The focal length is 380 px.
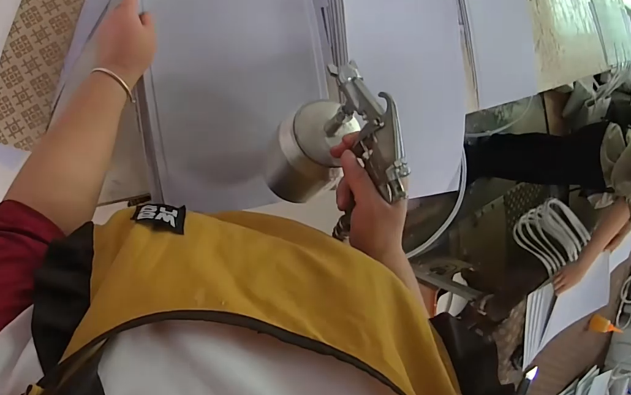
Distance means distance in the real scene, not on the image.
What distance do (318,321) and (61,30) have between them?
1.612 ft

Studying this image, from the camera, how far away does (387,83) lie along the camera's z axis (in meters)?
0.573

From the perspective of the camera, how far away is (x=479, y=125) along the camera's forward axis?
167.0 centimetres

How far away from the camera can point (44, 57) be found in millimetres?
390

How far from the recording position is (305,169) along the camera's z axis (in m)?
0.427

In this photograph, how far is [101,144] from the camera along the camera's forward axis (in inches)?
12.82

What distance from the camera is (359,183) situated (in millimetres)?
360

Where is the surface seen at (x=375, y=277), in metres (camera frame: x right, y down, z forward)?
(0.048, 0.062, 0.289)

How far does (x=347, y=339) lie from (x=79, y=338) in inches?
6.28

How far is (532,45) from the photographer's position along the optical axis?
2.626 feet

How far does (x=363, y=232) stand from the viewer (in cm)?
36.1

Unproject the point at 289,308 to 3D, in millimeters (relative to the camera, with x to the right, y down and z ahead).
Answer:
(-14, 73, 241)

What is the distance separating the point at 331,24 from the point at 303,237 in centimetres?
39.2

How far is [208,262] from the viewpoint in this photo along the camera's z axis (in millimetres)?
240

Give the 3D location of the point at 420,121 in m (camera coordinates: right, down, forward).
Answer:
(0.187, -0.123, 0.629)
